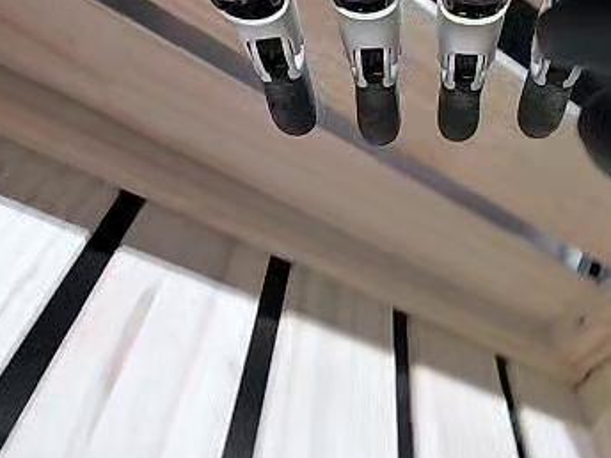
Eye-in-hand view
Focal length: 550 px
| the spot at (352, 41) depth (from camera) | 0.147 meters |
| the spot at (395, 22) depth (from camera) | 0.142 meters |
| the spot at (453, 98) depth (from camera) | 0.161 meters |
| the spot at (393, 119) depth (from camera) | 0.166 meters |
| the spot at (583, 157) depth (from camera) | 0.274 meters |
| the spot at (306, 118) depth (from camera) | 0.160 meters |
